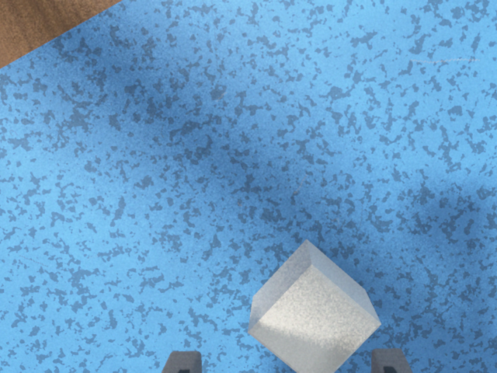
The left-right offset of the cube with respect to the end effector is nine millimetres to the right.
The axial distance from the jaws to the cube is thirty-eight millimetres.
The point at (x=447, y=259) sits one hundred five millimetres from the gripper's fingertips.
